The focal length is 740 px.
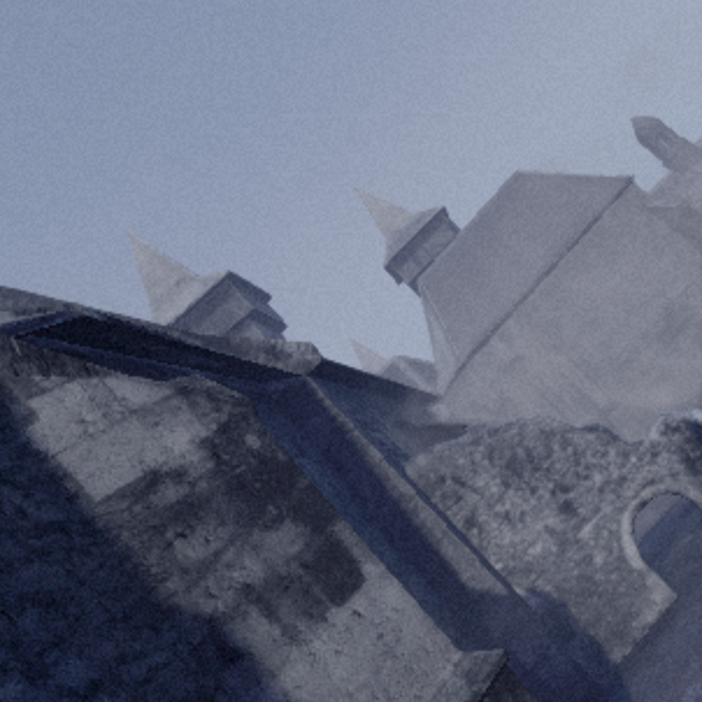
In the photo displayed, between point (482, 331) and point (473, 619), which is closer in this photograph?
point (473, 619)

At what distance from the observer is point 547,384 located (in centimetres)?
2891

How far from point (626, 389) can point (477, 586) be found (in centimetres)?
1721

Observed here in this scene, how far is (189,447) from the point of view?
224 inches

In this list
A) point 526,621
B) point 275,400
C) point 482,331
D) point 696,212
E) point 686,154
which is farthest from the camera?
point 686,154

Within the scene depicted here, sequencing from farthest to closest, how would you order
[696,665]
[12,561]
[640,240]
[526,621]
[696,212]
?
[640,240] > [696,212] > [526,621] > [696,665] > [12,561]

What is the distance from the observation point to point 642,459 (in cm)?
1227

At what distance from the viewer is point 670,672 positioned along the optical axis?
32.4 ft

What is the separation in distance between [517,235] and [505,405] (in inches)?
283

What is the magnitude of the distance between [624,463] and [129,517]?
365 inches

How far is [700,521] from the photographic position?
46.2ft

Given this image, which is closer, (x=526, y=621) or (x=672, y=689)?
(x=672, y=689)

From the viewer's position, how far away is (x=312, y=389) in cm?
1361

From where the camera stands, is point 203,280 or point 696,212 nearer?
point 696,212

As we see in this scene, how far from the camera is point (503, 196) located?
105ft

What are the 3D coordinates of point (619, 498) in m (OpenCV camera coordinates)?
(4.54, 2.43, 12.37)

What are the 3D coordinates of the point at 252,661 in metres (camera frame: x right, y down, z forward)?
(-0.50, 1.76, 4.98)

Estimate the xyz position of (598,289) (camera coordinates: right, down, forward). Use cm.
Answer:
(971, -238, 2780)

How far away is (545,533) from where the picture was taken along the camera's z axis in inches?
502

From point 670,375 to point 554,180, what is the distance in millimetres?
9555

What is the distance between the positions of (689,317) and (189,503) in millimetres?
25164

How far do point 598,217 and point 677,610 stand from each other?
62.5 ft

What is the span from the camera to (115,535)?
17.0ft
